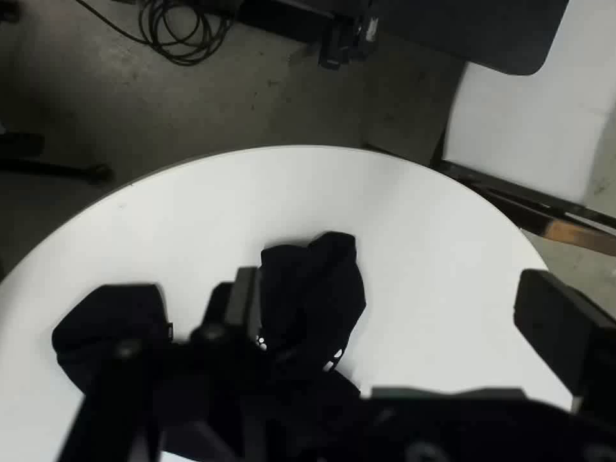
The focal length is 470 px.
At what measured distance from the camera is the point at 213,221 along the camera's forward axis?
0.583m

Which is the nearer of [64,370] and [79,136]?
[64,370]

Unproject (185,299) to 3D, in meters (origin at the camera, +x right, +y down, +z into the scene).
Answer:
(-0.157, 0.088, 0.601)

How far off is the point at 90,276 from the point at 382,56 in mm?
1159

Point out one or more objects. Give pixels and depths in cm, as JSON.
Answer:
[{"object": "black cloth", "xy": [312, 289], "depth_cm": 61.0}]

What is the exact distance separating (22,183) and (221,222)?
1025 mm

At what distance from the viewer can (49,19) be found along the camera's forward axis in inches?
49.46

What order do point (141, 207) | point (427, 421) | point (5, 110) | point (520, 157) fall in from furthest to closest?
point (5, 110) → point (520, 157) → point (141, 207) → point (427, 421)

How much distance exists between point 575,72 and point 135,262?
85.0 cm

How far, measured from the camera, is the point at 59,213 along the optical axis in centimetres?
136.1

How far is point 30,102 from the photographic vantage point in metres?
1.301

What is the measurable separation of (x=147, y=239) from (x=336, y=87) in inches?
40.01

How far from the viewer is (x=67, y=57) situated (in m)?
1.287

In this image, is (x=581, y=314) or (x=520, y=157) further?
(x=520, y=157)

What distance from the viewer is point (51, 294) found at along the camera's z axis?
1.837 ft

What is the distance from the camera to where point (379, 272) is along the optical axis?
64.1cm

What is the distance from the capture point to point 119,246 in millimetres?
565

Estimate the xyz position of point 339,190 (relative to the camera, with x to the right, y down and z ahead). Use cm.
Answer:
(4.0, -5.2, 60.0)
